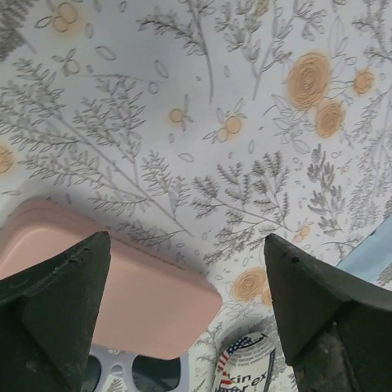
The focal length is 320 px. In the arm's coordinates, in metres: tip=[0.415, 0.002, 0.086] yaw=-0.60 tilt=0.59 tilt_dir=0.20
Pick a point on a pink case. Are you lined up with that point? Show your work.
Pink case: pixel (131, 285)
Where the gripper would land: (139, 181)
Gap right in the image: about -0.018 m
Gap up in the image: about -0.056 m
Image right, in the arm's axes = (cos(yaw), sin(yaw)) = (cos(-0.60), sin(-0.60)) = (0.825, -0.565)
Image up, in the arm's axes = (-sin(yaw), cos(yaw)) = (0.565, 0.825)
Move = gap right * image right + gap up * image up = -0.018 * (0.825, -0.565) + (-0.056) * (0.565, 0.825) = (-0.046, -0.036) m
Goal = tip + move = (0.415, 0.002) + (-0.046, -0.036) = (0.369, -0.034) m
Distance to move = sqrt((-0.046)^2 + (-0.036)^2) = 0.058 m
Lined up (within 0.02 m)? 0.058 >= 0.02, so no
